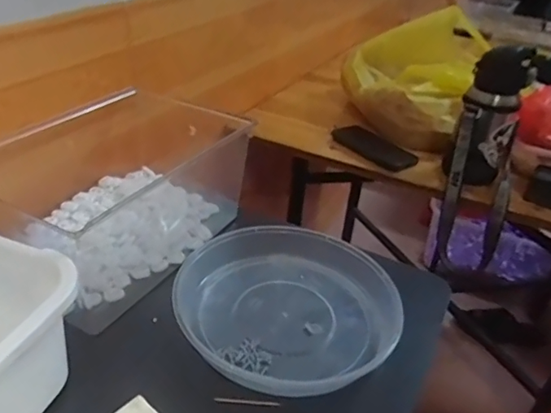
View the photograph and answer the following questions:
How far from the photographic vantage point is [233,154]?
0.687 metres

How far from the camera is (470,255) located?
192.4cm

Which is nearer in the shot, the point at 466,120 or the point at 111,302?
the point at 111,302

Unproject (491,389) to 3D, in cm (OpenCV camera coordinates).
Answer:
(60.7, 51.6, 143.4)

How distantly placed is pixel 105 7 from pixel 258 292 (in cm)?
42.3

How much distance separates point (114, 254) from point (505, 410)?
1.285m

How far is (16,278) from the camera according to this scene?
43.7cm

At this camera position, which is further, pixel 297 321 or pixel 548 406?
pixel 548 406

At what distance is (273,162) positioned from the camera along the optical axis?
115.8cm

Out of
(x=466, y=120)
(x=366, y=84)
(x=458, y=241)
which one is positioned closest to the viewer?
(x=466, y=120)

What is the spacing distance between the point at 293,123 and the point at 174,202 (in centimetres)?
42.2

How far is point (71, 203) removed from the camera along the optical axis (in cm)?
63.8

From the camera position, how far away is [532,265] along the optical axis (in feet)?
5.722

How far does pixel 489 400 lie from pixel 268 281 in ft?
3.716

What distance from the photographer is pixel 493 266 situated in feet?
5.782

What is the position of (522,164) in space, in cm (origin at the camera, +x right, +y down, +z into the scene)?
(43.4, -7.4, 89.5)

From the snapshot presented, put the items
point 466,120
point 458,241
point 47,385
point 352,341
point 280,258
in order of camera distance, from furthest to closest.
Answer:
point 458,241 > point 466,120 > point 280,258 > point 352,341 > point 47,385

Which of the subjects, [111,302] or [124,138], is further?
[124,138]

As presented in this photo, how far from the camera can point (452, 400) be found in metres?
1.460

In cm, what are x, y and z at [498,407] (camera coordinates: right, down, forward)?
(62.3, 56.4, 142.3)

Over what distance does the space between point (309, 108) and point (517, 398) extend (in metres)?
1.001

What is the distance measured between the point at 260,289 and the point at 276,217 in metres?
0.722

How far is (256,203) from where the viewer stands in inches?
50.89
